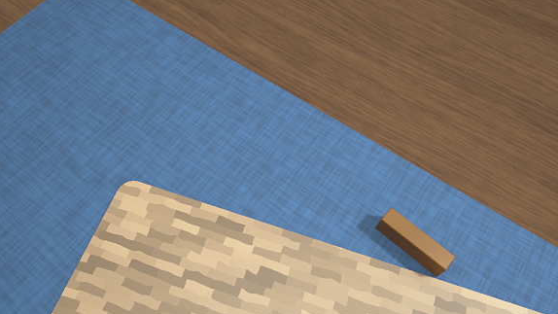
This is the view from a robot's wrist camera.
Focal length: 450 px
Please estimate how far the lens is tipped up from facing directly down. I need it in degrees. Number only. 29
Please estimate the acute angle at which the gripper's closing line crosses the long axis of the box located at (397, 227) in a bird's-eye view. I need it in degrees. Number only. 44
